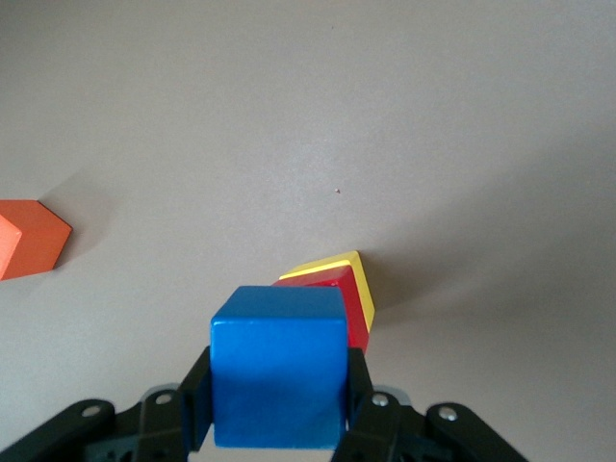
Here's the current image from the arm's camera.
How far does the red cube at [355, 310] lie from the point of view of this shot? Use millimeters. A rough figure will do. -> 215 mm
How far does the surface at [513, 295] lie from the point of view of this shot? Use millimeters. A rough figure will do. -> 256 mm
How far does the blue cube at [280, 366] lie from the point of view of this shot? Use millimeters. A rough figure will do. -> 132 mm
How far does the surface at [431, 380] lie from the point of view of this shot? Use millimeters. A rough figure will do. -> 273 mm
